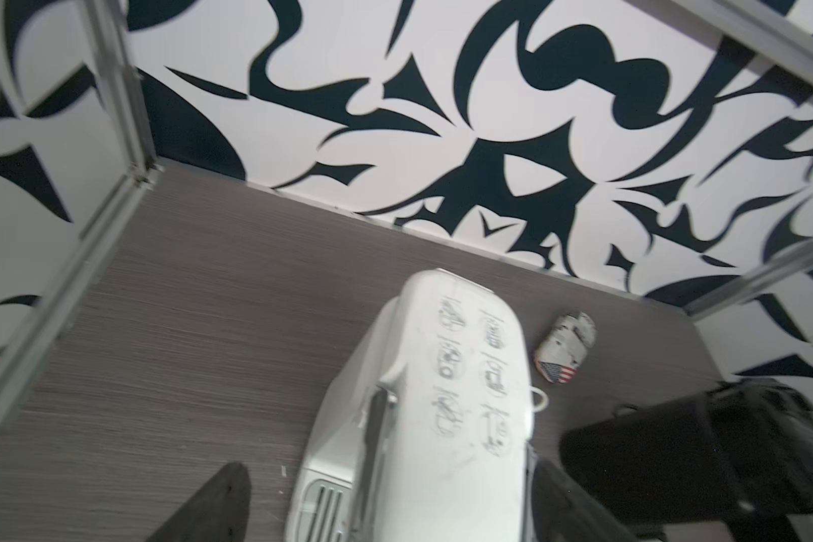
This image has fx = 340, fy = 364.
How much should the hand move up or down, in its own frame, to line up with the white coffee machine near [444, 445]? 0.057 m down.
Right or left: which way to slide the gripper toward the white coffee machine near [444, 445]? Right.
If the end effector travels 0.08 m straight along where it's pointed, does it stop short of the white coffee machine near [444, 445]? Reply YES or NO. NO.
